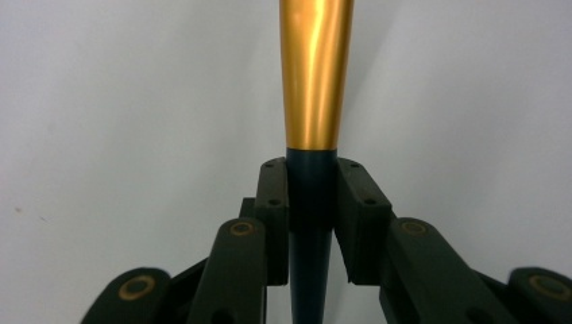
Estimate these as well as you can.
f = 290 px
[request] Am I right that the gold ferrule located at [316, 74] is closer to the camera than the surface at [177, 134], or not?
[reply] yes
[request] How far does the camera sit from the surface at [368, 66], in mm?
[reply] about 152mm
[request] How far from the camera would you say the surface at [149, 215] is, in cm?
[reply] about 15.2cm
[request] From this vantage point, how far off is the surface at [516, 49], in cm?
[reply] about 15.0cm
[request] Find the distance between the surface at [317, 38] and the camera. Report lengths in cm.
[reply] about 7.7cm
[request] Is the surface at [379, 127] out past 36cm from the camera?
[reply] no
